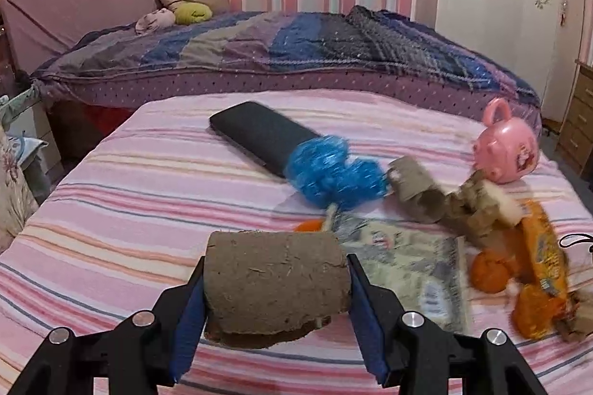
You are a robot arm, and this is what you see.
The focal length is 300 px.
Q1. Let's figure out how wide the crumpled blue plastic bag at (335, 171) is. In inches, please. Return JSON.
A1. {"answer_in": 2.2}

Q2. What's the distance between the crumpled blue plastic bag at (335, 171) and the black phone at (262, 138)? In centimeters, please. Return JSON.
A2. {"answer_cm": 12.2}

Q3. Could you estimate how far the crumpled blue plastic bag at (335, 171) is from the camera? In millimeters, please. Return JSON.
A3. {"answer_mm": 252}

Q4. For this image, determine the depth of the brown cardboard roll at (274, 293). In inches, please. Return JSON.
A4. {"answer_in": 3.9}

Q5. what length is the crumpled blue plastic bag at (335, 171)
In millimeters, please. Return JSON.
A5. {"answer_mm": 86}

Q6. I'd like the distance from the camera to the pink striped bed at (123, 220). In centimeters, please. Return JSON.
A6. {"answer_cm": 25.0}

